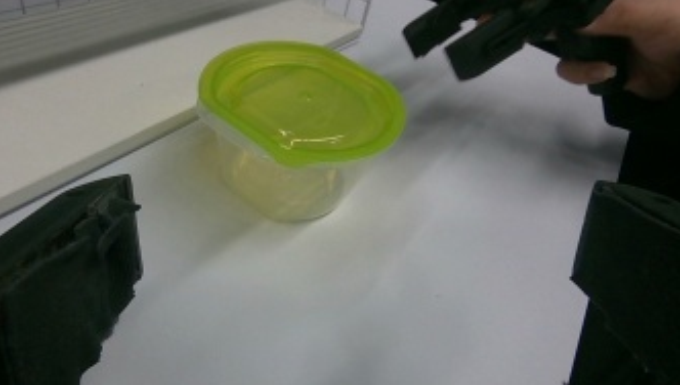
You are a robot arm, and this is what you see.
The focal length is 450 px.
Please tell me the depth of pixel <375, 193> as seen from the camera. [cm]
27.9 cm.

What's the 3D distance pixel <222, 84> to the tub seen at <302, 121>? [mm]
45 mm.

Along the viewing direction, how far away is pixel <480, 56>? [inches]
9.8 in.

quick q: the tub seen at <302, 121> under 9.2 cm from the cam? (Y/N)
N.

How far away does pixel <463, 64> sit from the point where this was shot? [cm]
25.1 cm.

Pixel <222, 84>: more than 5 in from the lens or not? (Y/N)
Y.

